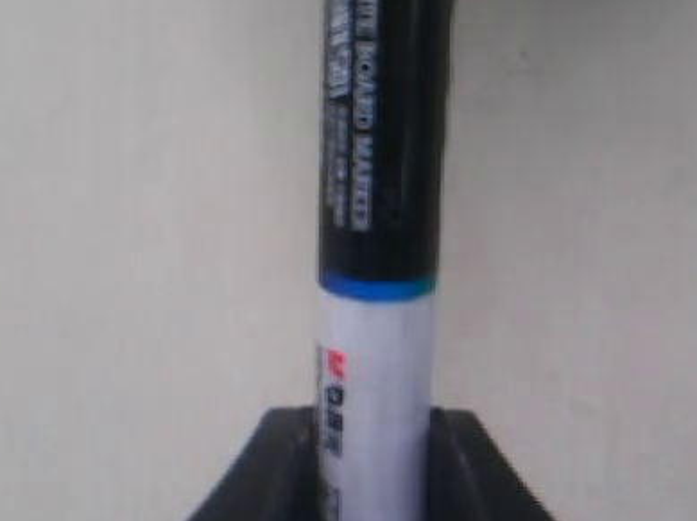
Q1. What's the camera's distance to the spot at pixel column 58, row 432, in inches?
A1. About 6.9 in.

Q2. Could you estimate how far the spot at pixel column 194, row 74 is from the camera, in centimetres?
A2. About 14.9 cm.

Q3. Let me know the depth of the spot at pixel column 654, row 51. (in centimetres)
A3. About 13.2 cm.

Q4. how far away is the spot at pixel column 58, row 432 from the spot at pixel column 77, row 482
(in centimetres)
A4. About 1.1 cm.

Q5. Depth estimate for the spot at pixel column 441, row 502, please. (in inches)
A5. About 3.8 in.

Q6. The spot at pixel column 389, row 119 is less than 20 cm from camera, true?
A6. Yep.

